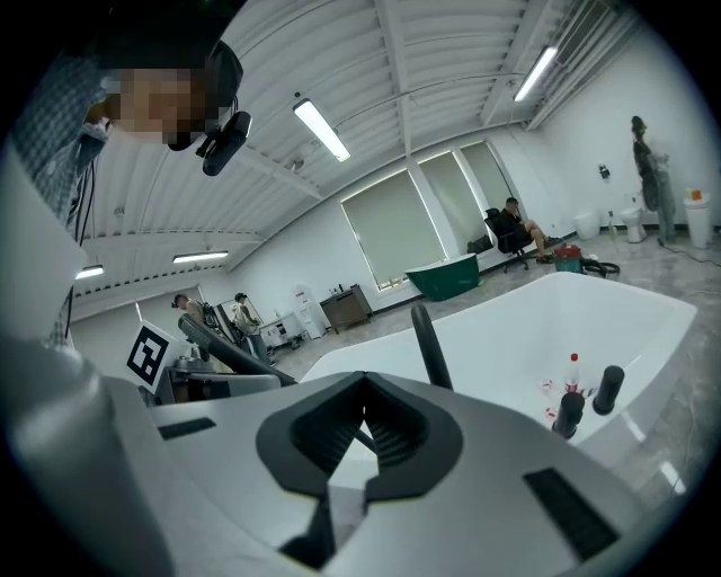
The distance between the camera and the spot at pixel (x=334, y=312) comes out to 3.3 meters.
The range from the camera to the spot at pixel (x=446, y=305) is 2.4 meters.
The 3D distance between the spot at pixel (x=233, y=299) and the spot at pixel (x=336, y=246) comes to 3.2 meters.
From where the picture was taken, the spot at pixel (x=336, y=246) is about 3.5 meters away.
Between the spot at pixel (x=486, y=248) and the spot at pixel (x=233, y=299), the one closer to the camera is the spot at pixel (x=486, y=248).
